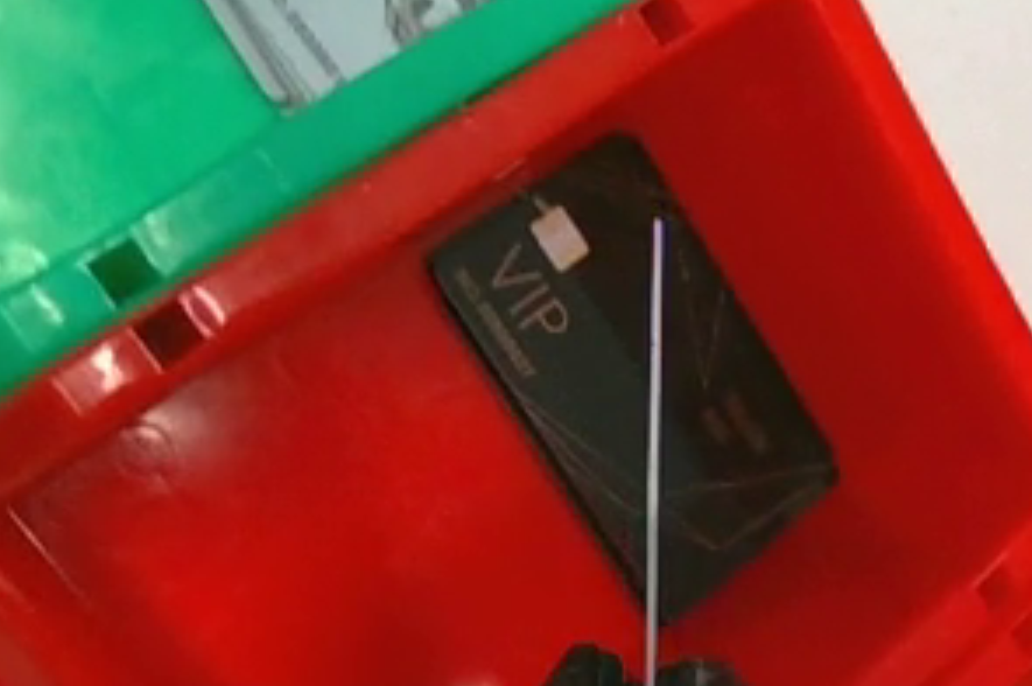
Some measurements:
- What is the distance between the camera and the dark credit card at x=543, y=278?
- 27.8 cm
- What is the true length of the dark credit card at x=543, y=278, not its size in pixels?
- 9.0 cm
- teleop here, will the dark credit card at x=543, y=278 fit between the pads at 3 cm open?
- No
